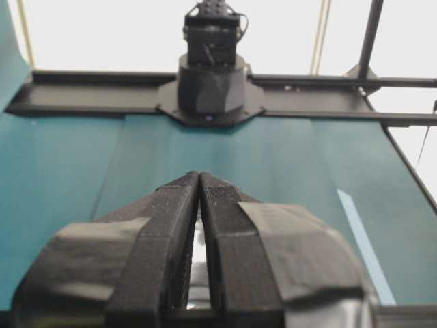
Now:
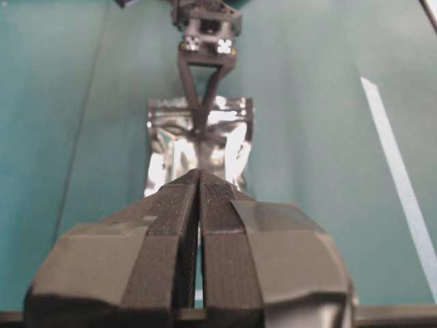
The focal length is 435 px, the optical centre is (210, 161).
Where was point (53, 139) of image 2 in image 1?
[64, 199]
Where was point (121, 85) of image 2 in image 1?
[128, 163]
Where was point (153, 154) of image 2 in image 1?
hidden
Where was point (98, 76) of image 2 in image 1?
[108, 156]
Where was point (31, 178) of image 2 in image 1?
[40, 228]
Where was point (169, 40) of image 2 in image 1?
[172, 132]
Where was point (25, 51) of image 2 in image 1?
[46, 135]
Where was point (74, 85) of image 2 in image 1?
[86, 161]
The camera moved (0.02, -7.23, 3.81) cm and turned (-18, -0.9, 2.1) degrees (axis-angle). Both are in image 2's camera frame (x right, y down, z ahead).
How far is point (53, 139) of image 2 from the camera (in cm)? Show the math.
In image 1: (64, 199)
Lens distortion: small
Without the rotation = (64, 199) rotated by (18, 0.9, -2.1) degrees = (68, 66)
Parallax in y = 66 - 139 = -73 px
Pixels from centre = 66 - 161 = -95 px
Depth = (focal length * move down - pixels from centre * move ahead) / parallax = (435 * (-7.23) - (-95) * 3.81) / (-73) = (-3145.05 - (-361.95)) / (-73) = -2783.1 / (-73) = 38.1 cm
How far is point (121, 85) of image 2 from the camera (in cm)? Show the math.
In image 1: (128, 163)
Lens distortion: small
Without the rotation = (128, 163) rotated by (18, 0.9, -2.1) degrees = (129, 25)
Parallax in y = 25 - 85 = -60 px
Pixels from centre = 25 - 161 = -136 px
Depth = (focal length * move down - pixels from centre * move ahead) / parallax = (435 * (-7.23) - (-136) * 3.81) / (-60) = (-3145.05 - (-518.16)) / (-60) = -2626.89 / (-60) = 43.8 cm
